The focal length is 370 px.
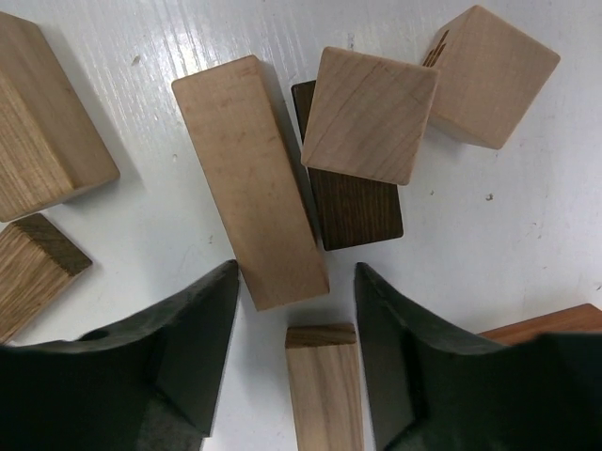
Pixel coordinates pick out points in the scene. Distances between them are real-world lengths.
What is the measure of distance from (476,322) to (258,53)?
0.14 metres

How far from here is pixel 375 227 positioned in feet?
0.44

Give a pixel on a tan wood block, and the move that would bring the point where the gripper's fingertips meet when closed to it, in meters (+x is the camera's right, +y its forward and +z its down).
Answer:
(324, 385), offset (0.012, 0.004, 0.049)

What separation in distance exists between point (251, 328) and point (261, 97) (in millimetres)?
98

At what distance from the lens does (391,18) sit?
0.13 meters

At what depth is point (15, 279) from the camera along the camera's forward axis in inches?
5.60

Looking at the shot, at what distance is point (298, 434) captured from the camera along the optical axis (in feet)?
0.53

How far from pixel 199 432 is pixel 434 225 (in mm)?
109

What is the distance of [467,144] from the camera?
0.455 ft

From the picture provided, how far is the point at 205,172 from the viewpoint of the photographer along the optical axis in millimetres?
128

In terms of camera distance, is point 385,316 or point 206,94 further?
point 206,94

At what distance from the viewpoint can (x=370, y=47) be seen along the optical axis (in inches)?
5.09

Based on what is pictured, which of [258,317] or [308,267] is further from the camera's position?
[258,317]

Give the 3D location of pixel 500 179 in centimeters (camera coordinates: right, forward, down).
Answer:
(7.4, 14.2, -1.7)

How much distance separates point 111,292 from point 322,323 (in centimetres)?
9.2

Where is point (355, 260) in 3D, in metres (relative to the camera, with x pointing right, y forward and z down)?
(0.019, 0.153, 0.015)

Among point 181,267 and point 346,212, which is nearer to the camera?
point 346,212

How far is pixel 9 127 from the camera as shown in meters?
0.11
